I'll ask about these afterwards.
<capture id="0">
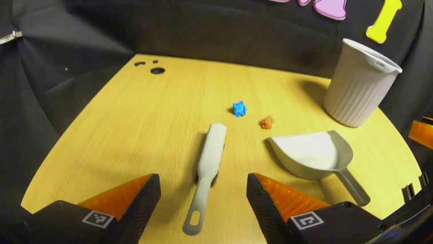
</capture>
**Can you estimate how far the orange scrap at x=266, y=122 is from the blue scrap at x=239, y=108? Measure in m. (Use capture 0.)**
0.08 meters

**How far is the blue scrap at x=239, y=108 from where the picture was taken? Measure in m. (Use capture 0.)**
0.47 meters

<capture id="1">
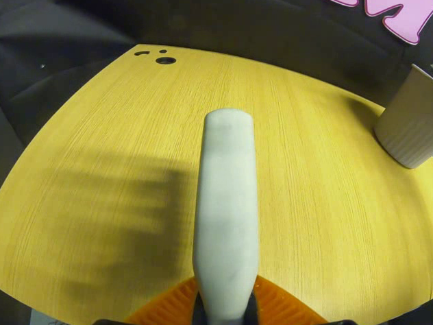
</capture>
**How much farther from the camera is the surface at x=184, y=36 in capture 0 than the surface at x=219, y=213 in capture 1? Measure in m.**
0.45 meters

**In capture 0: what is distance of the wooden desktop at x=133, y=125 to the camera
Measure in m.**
0.39 meters

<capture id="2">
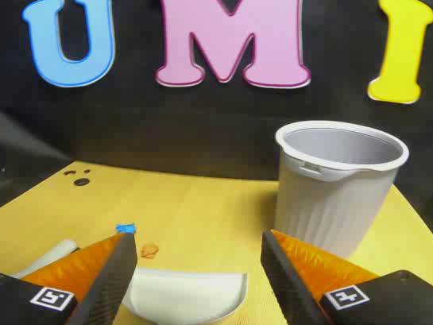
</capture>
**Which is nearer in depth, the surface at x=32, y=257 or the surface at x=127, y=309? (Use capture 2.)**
the surface at x=127, y=309

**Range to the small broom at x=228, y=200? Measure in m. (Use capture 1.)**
0.12 meters

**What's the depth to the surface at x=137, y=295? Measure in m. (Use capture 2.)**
0.37 meters

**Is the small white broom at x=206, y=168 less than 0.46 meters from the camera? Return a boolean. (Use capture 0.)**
true

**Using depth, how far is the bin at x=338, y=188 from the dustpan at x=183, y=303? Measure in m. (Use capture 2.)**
0.31 meters

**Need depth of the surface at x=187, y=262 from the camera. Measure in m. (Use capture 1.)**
0.22 meters

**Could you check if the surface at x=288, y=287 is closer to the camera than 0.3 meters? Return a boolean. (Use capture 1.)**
true

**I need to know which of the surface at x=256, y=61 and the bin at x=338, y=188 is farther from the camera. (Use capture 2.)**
the surface at x=256, y=61

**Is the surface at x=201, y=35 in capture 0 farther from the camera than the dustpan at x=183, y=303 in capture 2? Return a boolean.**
true

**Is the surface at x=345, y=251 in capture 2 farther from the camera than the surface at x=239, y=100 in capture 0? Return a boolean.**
false

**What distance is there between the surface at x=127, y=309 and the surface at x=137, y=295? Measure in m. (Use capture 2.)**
0.04 meters

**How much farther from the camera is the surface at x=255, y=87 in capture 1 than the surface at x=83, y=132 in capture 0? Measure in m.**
0.19 meters

